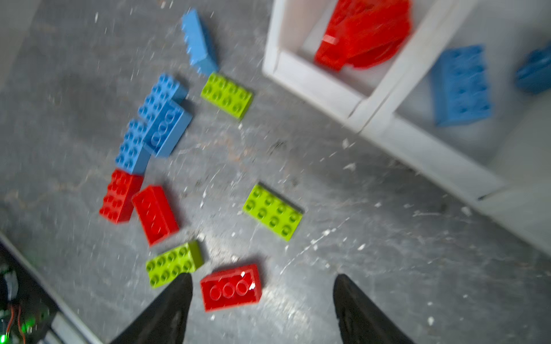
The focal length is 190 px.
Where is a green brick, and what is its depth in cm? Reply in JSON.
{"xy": [228, 96], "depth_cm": 24.1}
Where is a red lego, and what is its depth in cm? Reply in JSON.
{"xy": [230, 288], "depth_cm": 21.4}
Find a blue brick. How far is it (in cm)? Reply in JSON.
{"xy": [458, 73], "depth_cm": 17.4}
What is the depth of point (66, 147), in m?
0.312
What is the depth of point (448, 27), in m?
0.130
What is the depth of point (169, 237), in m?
0.256
